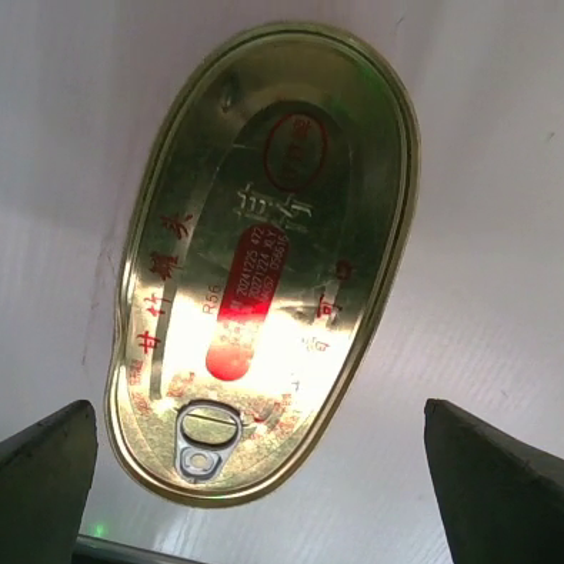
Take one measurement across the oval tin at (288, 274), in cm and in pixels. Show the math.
Real size ≈ 7.2 cm
Opposite edges: (132, 228), (383, 303)
Apparent size = sqrt((383 - 132)^2 + (303 - 228)^2) = 262 px
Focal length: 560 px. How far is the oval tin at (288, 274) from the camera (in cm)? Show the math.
Depth = focal length * real size / apparent size = 560 * 7.2 / 262 = 15.4 cm
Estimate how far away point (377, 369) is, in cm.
21.3
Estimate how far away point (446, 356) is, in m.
0.21
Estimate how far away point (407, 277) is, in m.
0.20
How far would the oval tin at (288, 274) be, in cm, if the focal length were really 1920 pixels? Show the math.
Depth = focal length * real size / apparent size = 1920 * 7.2 / 262 = 52.8 cm
